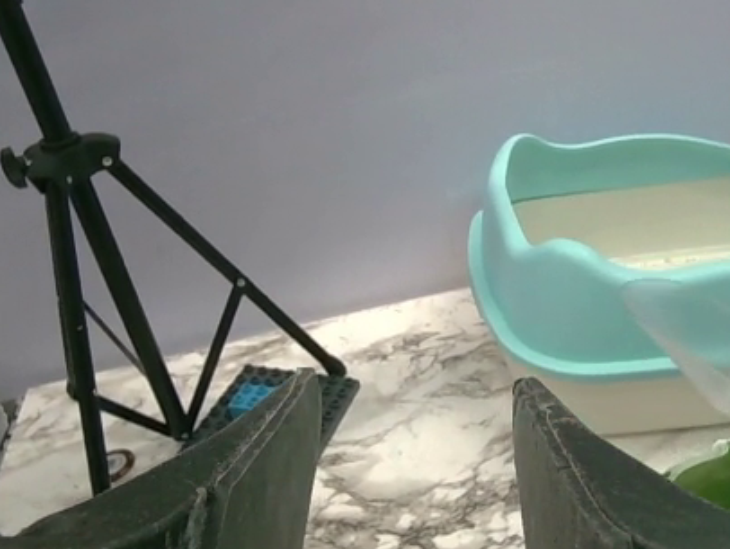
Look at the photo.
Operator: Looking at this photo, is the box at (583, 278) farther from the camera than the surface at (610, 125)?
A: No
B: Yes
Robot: A
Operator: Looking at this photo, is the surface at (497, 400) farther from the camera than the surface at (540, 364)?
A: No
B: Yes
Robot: B
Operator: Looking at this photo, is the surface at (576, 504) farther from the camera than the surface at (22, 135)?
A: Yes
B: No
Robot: B
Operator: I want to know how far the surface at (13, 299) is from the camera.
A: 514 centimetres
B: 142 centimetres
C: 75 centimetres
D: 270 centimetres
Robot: C
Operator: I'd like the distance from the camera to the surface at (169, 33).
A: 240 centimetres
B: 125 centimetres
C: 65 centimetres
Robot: C
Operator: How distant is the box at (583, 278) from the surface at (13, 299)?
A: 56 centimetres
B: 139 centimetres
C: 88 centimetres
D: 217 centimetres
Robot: A
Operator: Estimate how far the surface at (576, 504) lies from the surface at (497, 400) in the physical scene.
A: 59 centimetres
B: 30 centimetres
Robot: A
